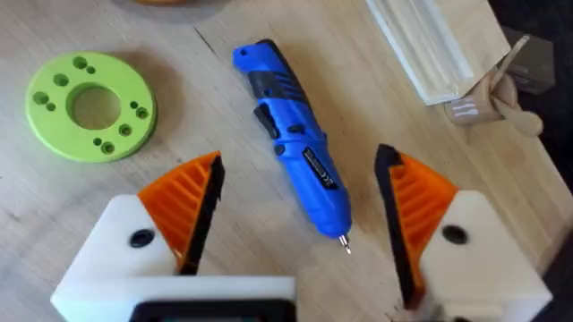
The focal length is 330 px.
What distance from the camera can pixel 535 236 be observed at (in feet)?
1.626

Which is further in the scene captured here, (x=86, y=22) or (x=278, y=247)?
(x=278, y=247)

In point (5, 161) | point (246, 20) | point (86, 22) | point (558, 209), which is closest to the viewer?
point (5, 161)

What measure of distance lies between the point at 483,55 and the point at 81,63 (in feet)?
1.376

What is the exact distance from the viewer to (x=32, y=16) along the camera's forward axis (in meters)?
0.260

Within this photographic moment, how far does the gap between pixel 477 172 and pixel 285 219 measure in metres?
0.291

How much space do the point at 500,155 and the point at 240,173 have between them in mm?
385

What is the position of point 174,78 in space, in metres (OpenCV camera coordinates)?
(-0.107, -0.072, 0.300)

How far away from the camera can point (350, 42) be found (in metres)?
0.379

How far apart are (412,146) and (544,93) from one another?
2.051m

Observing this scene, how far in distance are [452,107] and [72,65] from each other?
0.410m

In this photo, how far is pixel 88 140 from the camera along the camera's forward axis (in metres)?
0.255

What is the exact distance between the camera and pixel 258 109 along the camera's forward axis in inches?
12.15

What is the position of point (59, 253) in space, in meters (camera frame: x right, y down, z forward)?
(-0.184, 0.078, 0.261)

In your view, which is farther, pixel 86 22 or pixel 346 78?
pixel 346 78

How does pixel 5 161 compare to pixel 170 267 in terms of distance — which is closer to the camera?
pixel 170 267

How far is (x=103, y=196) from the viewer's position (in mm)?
274

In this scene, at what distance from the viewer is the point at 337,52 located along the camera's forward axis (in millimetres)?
371

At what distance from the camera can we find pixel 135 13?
290mm

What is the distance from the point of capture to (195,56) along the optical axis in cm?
30.9

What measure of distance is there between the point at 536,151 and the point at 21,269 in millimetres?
646

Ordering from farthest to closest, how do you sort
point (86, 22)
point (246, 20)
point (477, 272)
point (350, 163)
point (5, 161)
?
point (350, 163) > point (246, 20) > point (86, 22) > point (5, 161) > point (477, 272)

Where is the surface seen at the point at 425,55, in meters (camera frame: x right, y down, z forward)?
(0.162, -0.121, 0.392)
